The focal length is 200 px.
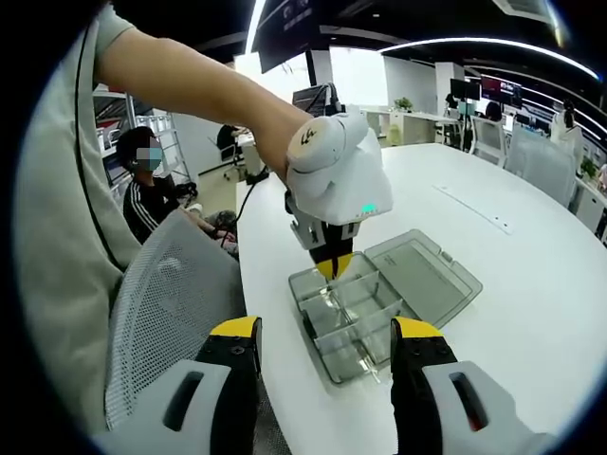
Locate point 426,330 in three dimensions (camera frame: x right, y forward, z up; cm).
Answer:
(5.6, 8.3, -5.2)

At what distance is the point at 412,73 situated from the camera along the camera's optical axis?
12.629ft

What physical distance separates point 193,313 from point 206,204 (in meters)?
2.858

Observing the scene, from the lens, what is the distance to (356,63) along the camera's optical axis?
3.550m

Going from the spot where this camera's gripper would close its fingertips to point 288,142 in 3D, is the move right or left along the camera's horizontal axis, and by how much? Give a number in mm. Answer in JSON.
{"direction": "left", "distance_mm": 37}

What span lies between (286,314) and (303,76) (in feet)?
14.328

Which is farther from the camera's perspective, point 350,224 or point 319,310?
point 319,310

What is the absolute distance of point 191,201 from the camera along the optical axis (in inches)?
112.71

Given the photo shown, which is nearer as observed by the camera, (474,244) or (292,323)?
(292,323)

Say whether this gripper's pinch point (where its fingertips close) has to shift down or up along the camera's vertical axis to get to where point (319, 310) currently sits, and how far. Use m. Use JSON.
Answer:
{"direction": "down", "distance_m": 0.052}

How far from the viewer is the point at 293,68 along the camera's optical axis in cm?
304.3

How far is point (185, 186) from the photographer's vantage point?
2.747 meters

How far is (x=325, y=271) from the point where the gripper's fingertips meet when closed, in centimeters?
11.5

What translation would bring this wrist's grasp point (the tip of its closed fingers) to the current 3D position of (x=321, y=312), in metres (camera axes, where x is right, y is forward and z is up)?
(-0.006, 0.133, -0.058)

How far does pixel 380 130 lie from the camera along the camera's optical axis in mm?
4365

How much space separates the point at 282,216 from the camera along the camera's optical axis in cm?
50.1

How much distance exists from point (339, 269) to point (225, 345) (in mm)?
187

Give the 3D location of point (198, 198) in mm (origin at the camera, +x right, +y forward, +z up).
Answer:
(-2004, 2901, 533)

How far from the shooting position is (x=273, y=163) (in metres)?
0.168

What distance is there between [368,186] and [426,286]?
202 mm

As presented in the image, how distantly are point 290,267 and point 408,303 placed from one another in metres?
0.213

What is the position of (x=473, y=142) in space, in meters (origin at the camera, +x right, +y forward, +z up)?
(1.763, 1.592, 0.995)

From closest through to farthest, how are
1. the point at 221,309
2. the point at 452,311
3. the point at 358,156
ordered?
the point at 358,156
the point at 452,311
the point at 221,309

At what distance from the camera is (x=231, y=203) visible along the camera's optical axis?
2.500 meters

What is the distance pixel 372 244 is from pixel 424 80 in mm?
6443

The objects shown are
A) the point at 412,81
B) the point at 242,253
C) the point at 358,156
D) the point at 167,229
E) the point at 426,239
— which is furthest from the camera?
the point at 412,81
